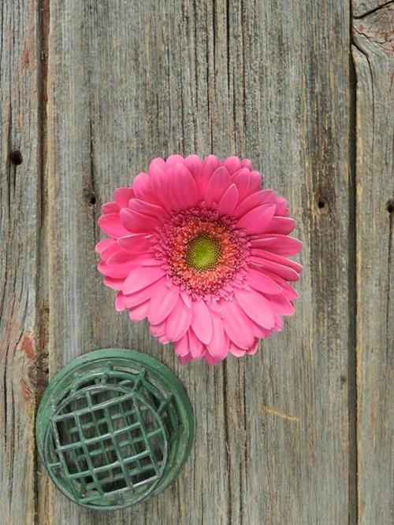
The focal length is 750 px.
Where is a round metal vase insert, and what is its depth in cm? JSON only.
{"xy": [114, 427], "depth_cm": 41.9}
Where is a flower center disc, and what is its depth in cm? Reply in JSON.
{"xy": [202, 253], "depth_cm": 37.5}
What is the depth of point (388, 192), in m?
0.437
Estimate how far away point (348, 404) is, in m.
0.437
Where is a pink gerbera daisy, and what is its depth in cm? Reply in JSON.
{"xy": [202, 256], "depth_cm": 37.5}
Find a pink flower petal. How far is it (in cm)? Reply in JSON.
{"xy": [237, 324], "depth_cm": 35.5}
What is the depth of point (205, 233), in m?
0.368
